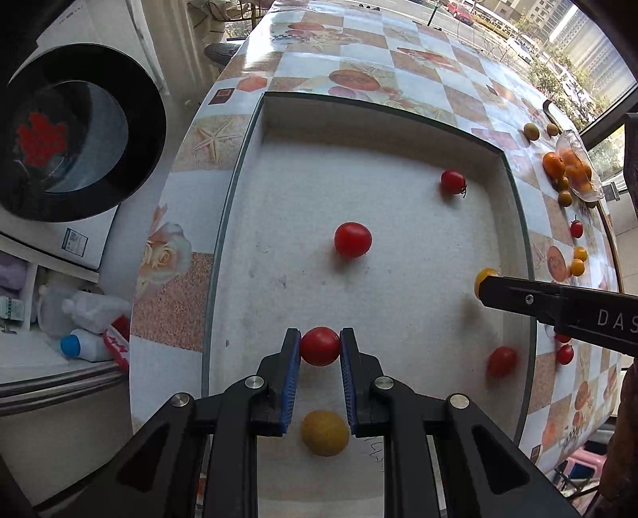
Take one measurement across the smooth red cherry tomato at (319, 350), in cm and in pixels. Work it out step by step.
Actual span: about 2.0 cm
Edge pixels: (319, 326), (319, 366)
Apparent span = 366 - 326 = 40 px
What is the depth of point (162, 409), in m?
0.059
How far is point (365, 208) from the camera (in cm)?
16.0
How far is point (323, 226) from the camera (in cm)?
15.4
